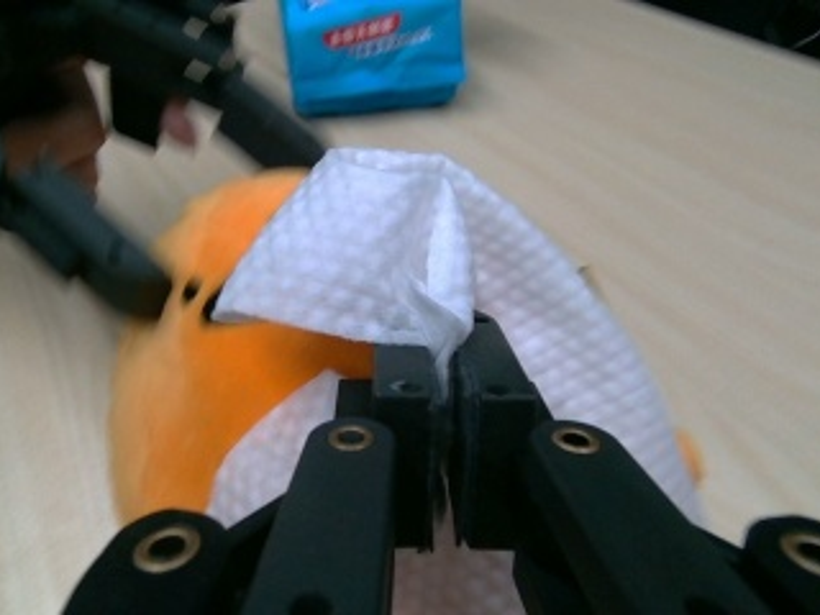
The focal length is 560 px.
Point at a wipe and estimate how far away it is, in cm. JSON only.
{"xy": [395, 257], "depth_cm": 9.3}
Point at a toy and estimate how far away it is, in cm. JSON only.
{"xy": [219, 385], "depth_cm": 10.1}
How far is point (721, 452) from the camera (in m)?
0.199
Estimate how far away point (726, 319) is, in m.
0.242
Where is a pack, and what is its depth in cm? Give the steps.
Pixel: (370, 52)
Edges: (285, 58), (465, 58)
Size in the image = 465 - 285 = 180 px
Actual size ~ 11.2 cm
Depth = focal length * actual size / size in the image = 560 * 11.2 / 180 = 34.8 cm
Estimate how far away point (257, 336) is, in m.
0.102
